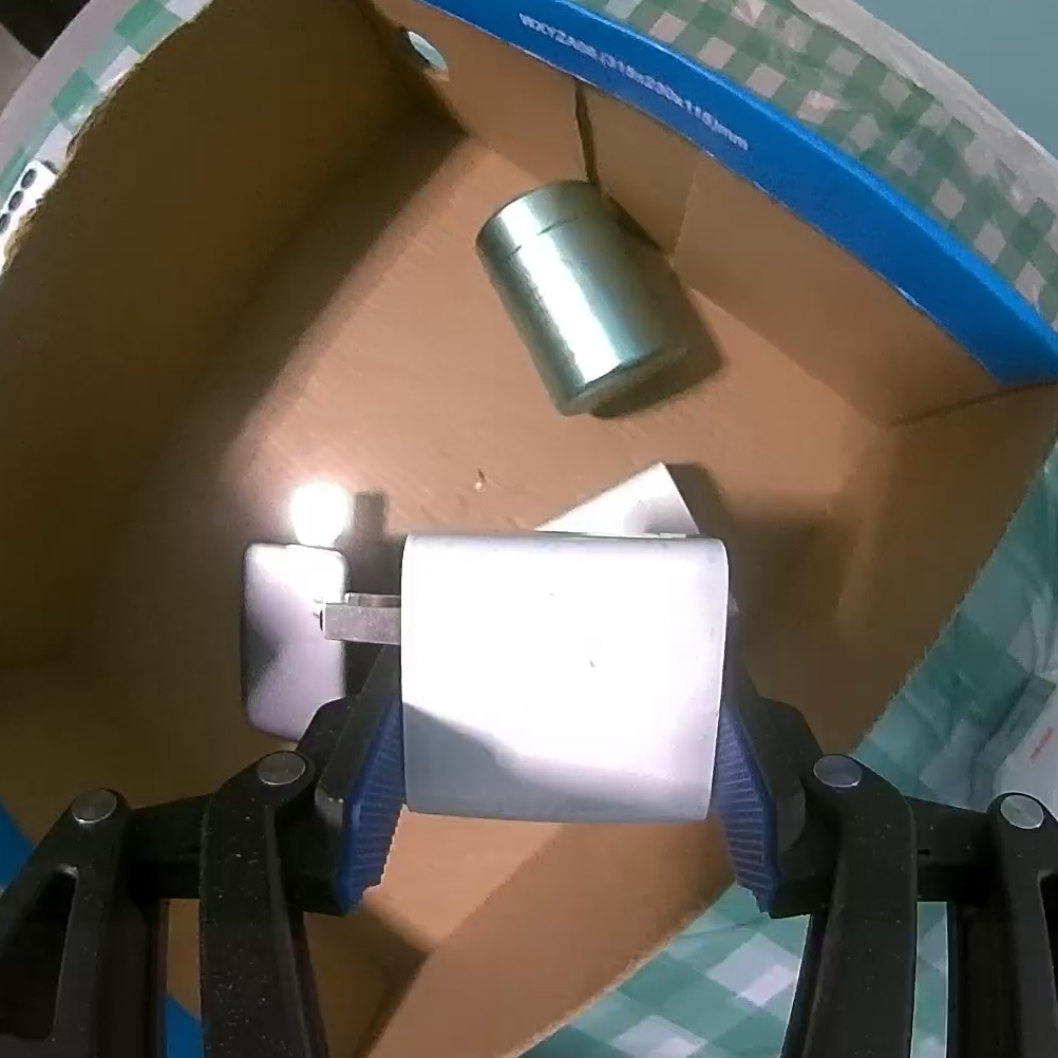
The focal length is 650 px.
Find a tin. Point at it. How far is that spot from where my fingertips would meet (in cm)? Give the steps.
Where the fingertips would meet: at (563, 661), depth ≈ 12.9 cm
Tin: at (585, 313), depth ≈ 17.5 cm
Ahead = object depth − fingertip depth = 17.5 − 12.9 = 4.6 cm
Right of the fingertips ≈ 0.6 cm
Down from the fingertips ≈ -8.3 cm
Total distance = √(ahead² + right² + down²) = √(4.6² + 0.6² + (-8.3)²) = 9.5 cm
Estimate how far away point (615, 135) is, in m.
0.151
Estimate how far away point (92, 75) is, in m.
0.249
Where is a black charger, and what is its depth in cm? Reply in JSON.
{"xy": [290, 633], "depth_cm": 18.4}
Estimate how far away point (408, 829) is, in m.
0.217
